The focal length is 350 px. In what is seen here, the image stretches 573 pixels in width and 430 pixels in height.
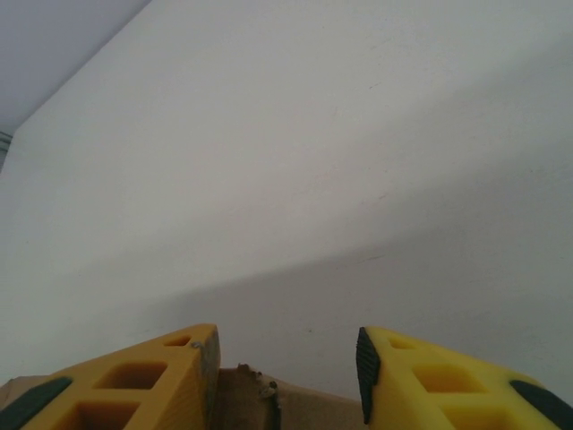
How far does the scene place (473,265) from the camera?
15.7 cm

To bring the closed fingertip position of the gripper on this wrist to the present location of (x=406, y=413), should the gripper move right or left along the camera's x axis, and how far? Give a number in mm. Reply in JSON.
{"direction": "right", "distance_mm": 21}

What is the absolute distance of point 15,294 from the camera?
0.437 meters

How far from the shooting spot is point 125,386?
0.241 feet

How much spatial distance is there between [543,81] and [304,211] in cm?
14.0

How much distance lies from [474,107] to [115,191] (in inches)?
13.57

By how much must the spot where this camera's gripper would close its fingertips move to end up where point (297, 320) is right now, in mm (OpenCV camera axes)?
(4, 24, 105)

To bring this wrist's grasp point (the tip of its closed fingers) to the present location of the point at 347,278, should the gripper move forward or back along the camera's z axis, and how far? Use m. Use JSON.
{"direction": "forward", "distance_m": 0.096}

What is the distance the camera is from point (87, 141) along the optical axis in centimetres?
47.5

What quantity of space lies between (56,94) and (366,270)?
0.705 metres

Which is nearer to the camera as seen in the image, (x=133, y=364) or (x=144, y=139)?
(x=133, y=364)

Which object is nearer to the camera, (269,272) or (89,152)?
(269,272)

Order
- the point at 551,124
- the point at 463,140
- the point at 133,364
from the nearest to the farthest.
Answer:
the point at 133,364 → the point at 551,124 → the point at 463,140

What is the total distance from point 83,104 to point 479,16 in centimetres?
54.6

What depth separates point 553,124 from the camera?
158 millimetres

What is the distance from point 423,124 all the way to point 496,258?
83 mm

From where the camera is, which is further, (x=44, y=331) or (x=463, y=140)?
(x=44, y=331)

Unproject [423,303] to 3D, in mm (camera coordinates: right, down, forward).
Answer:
(63, 42, 164)

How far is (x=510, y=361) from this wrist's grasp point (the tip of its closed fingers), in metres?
0.101

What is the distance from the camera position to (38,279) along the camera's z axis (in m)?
0.414

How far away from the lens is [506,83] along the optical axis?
0.578 feet

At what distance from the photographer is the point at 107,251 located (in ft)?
1.123

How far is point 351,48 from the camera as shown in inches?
9.74

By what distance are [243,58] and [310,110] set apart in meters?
0.116

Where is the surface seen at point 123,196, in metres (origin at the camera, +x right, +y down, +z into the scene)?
(-0.172, -0.019, 0.362)

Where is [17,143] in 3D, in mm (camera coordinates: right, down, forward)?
(-536, -140, 684)

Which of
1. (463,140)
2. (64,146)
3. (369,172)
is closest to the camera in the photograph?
(463,140)
